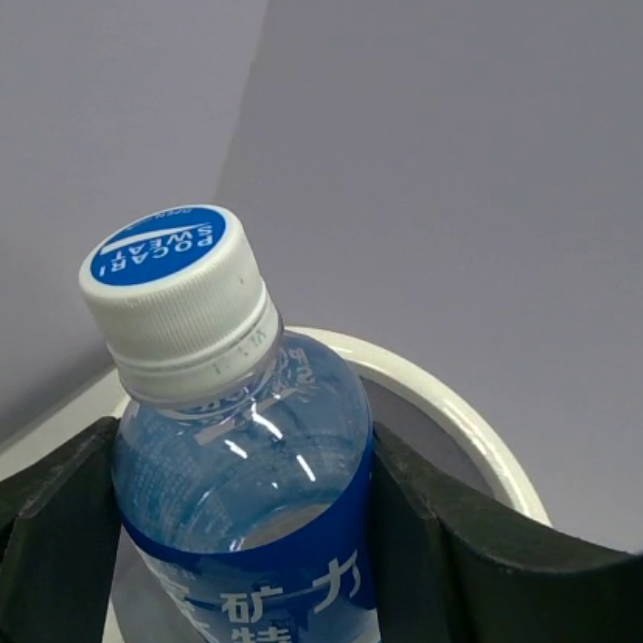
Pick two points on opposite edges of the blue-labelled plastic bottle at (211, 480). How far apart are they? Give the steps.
Physical span ≈ 5.3 cm
Endpoints: (116, 497), (371, 454)
Span in the image = sqrt((371 - 116)^2 + (497 - 454)^2) = 259 px
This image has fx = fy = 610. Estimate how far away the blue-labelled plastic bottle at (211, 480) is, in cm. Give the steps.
Distance = focal length * physical span / span in the image = 610 * 5.3 / 259 = 12.5 cm
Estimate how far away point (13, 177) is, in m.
0.37
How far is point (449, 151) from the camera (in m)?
0.45
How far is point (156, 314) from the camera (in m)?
0.10
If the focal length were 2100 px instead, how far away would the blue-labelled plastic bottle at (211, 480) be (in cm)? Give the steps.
Distance = focal length * physical span / span in the image = 2100 * 5.3 / 259 = 43.0 cm
